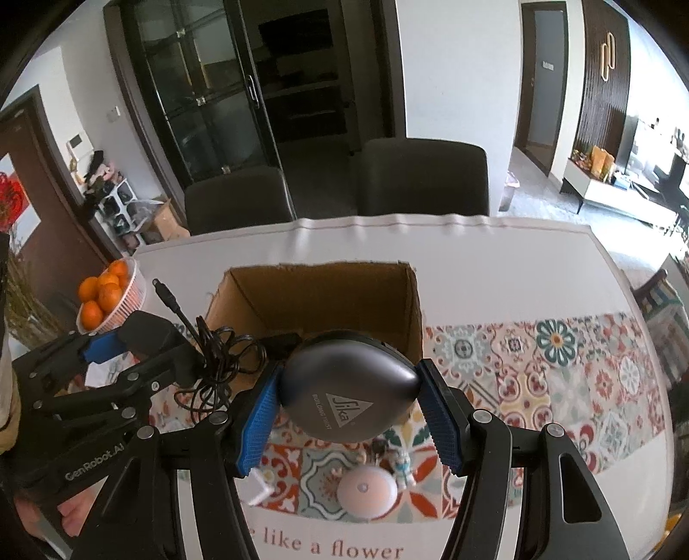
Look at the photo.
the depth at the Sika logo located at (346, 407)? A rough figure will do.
0.10m

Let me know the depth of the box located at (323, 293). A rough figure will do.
0.33m

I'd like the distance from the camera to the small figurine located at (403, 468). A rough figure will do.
0.26m

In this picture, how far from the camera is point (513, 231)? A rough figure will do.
0.52m

